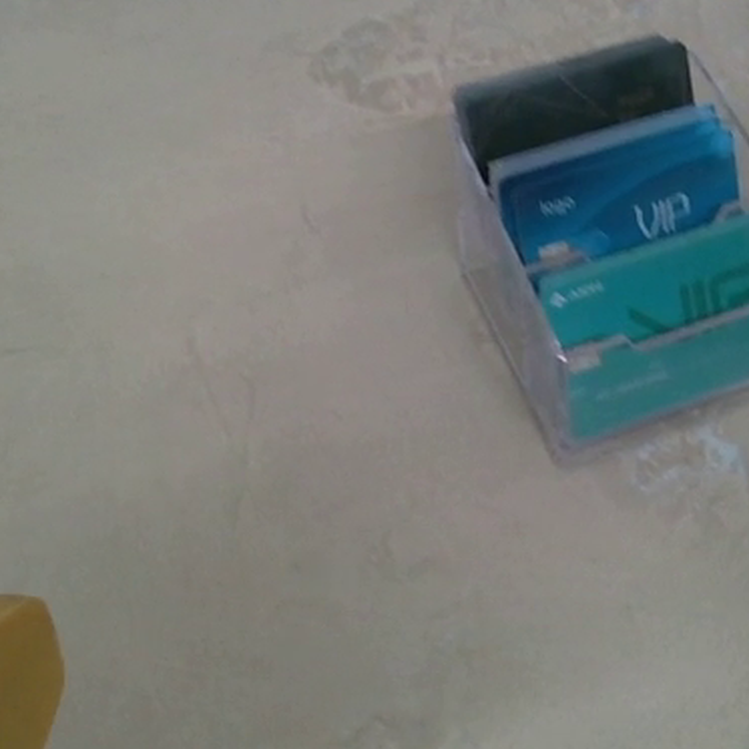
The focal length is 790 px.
Increasing the gripper's distance from the black card @ <577, 91> requires a lateral move to the left.
Compared with the teal card @ <671, 314>, the jaws are further to the left in the image.
The displacement taking the teal card @ <671, 314> to the blue card @ <619, 199>, expressed in the camera's left/right, up/down and forward/back, is 2 cm left, 4 cm up and 1 cm forward.
Gripper direction (vertical, image) to get away from the black card @ <577, 91>: down.
